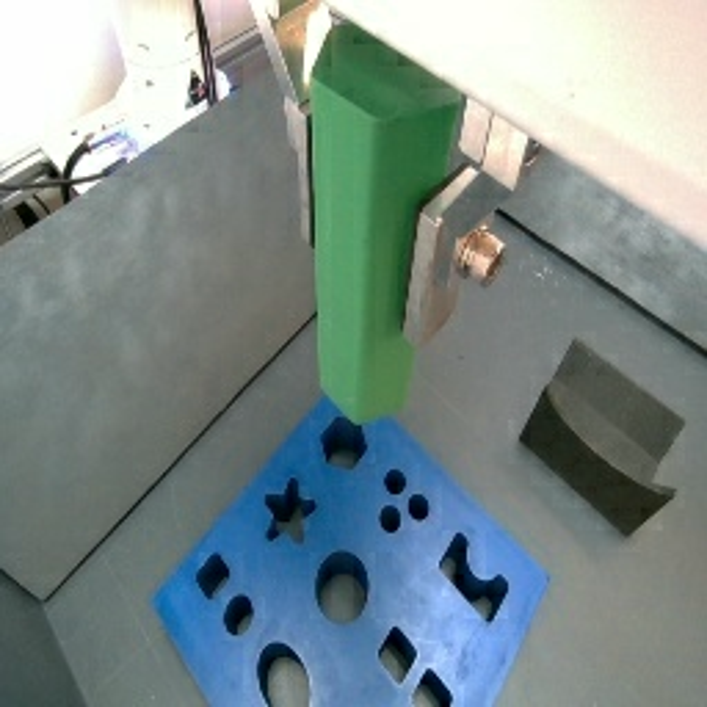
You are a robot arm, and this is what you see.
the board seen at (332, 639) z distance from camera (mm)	329
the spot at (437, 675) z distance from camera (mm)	319
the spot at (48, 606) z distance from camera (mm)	386
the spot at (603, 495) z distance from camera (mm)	412
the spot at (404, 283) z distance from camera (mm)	151
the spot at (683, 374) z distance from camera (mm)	502
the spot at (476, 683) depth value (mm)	316
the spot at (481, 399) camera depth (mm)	486
